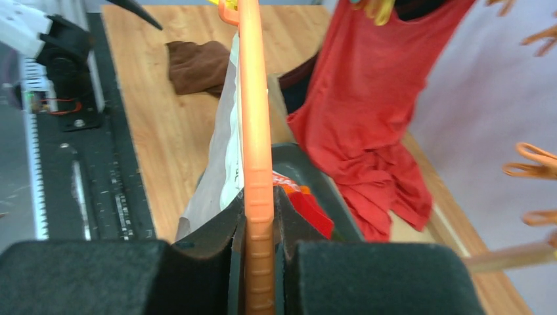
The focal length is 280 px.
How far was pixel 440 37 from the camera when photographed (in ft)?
1.785

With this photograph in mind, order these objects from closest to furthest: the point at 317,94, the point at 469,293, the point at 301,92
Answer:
the point at 469,293, the point at 317,94, the point at 301,92

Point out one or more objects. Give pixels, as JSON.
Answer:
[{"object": "white tag", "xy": [232, 173]}]

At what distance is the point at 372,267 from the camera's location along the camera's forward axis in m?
0.033

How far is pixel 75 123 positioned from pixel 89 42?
0.509ft

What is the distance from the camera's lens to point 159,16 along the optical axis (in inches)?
29.80

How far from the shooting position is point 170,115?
0.620 m

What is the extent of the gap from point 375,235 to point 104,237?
50.7 centimetres

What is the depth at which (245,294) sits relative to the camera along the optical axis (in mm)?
96

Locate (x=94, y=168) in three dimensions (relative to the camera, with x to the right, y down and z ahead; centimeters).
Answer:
(-33.4, 2.4, 51.8)

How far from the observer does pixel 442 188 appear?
2.441 feet

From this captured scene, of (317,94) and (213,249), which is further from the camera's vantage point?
(317,94)

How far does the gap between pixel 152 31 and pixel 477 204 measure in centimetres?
92.8

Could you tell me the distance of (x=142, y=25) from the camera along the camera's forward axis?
0.724 m

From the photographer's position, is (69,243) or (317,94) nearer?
(69,243)

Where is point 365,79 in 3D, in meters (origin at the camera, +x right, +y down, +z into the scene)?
(0.180, -0.154, 0.568)

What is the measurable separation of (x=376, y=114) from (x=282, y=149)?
0.824ft

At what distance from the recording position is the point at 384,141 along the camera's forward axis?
0.654 m
